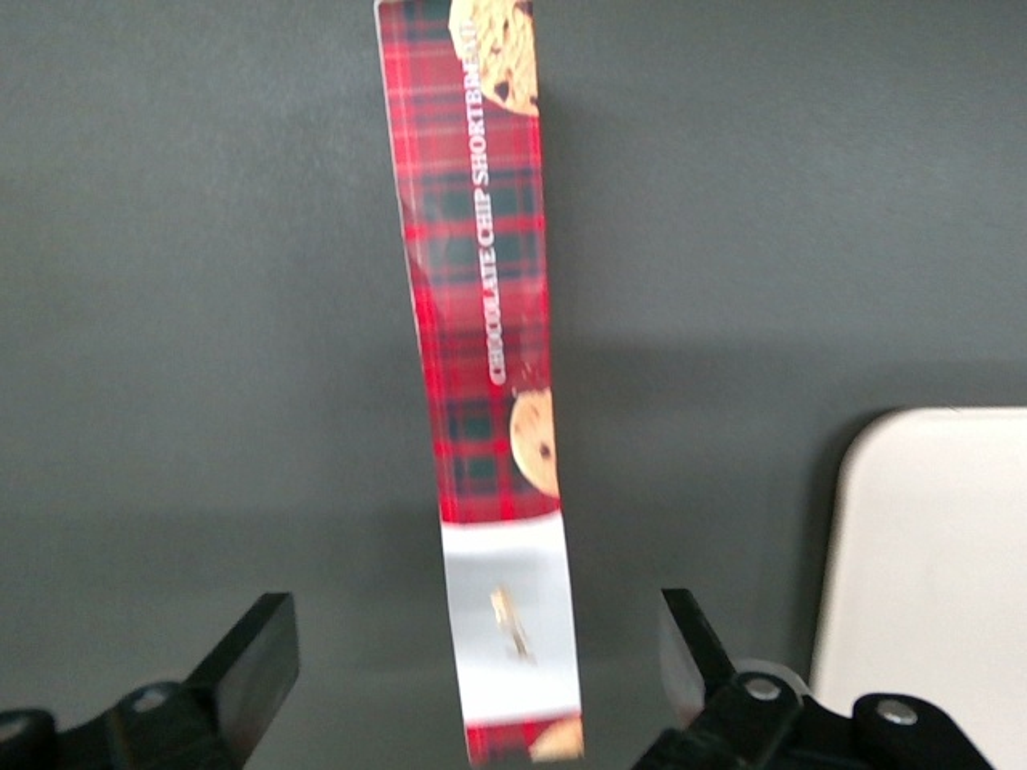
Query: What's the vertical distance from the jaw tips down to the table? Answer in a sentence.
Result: I'd estimate 11.4 cm.
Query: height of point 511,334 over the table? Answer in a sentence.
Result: It's 8.9 cm up.
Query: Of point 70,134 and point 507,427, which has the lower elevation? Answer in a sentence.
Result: It's point 70,134.
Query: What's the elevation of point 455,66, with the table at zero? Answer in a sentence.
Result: Its height is 8.9 cm.
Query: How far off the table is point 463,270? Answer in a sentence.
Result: Its height is 8.9 cm.
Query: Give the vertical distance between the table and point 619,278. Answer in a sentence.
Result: It's 0.0 cm up.
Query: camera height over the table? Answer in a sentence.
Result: It's 26.2 cm up.
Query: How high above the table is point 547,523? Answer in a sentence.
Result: It's 8.8 cm up.
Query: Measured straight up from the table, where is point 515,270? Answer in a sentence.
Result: Its height is 8.9 cm.
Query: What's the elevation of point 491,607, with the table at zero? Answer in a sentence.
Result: It's 8.6 cm up.
